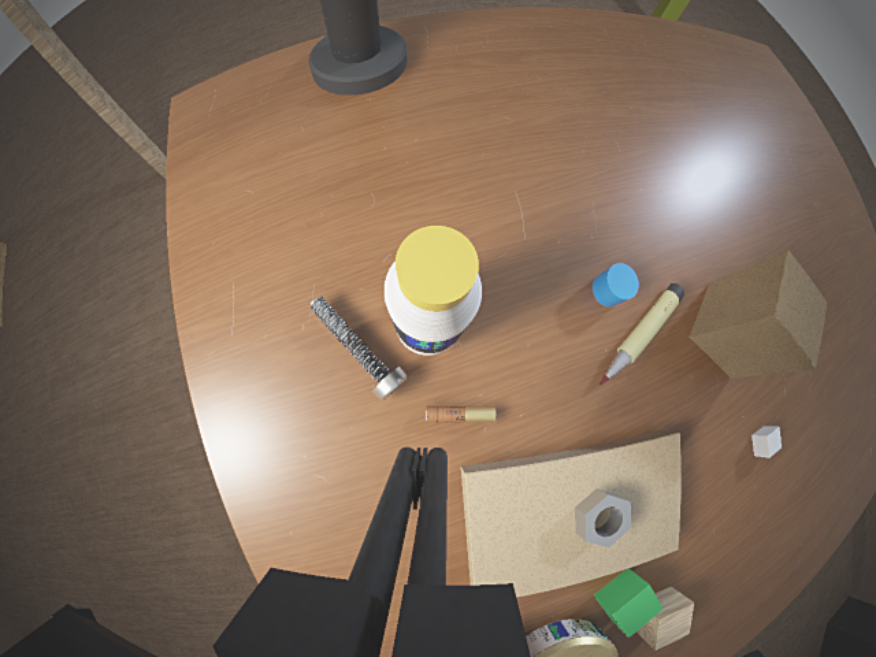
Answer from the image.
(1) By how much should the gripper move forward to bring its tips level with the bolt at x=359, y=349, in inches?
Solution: Approx. 3.4 in.
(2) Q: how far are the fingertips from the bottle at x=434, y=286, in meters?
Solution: Approx. 0.069 m.
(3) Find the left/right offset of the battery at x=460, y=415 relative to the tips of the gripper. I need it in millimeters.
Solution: 18 mm to the right.
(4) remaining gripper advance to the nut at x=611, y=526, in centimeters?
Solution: Approx. 6.2 cm.
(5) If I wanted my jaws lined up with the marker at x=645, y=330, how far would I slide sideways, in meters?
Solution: 0.151 m to the right.
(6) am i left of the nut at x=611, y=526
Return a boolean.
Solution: True
